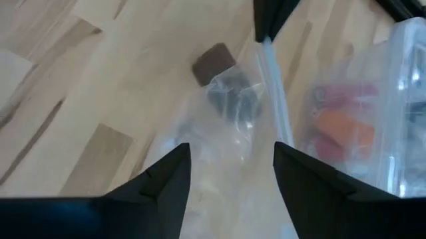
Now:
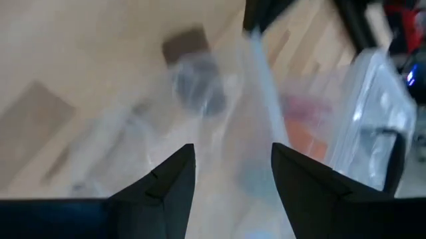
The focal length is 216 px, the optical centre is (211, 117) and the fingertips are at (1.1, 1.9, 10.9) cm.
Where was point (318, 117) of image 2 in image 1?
[359, 100]
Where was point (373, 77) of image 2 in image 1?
[414, 44]
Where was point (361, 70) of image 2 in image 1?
[397, 42]
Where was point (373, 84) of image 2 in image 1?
[415, 51]
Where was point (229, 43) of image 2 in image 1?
[249, 51]
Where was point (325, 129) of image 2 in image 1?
[371, 111]
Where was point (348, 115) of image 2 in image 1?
[391, 92]
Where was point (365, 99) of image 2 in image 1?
[409, 70]
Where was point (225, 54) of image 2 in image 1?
[249, 61]
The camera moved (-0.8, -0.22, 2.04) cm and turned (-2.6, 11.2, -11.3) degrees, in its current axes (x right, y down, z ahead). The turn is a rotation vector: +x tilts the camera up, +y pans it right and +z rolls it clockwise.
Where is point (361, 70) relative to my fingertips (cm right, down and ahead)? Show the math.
In image 1: (397, 42)
Lens distortion: small
With the camera's turn undone = (397, 42) rotated by (2.6, -11.2, 11.3) degrees = (345, 72)
Shift in x = 345 − 361 = -16 px
Pixels from centre = 345 − 211 = 134 px
Depth = (focal length × move right − pixels from centre × move ahead) ÷ shift = (216 × (-0.8) − 134 × 2.04) ÷ (-16) = (-172.8 − 273.36) ÷ (-16) = -446.16 ÷ (-16) = 27.9 cm
Right of the camera ≈ 19.7 cm
Down from the camera ≈ -6.3 cm
Offset = (right, down, depth) − fingertips = (19.7, -6.3, 27.9) − (1.1, 1.9, 10.9) = (18.6, -8.2, 17.0) cm
Would the fingertips close on that exact spot? no
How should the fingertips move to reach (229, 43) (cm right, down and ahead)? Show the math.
In image 1: (249, 51)
Lens distortion: small
With the camera's turn undone = (249, 51) rotated by (2.6, -11.2, 11.3) degrees = (220, 46)
Shift in x = 220 − 229 = -9 px, too small to triangulate
Depth ≈ 32.6 cm
Right of the camera = (x − centre x) × depth ÷ focal length = (229 − 211) × 32.6 ÷ 216 = 2.7 cm
Down from the camera = (y − centre y) × depth ÷ focal length = (43 − 117) × 32.6 ÷ 216 = -11.2 cm
Offset = (right, down, depth) − fingertips = (2.7, -11.2, 32.6) − (1.1, 1.9, 10.9) = (1.6, -13.1, 21.7) cm
Would the fingertips close on that exact spot? no
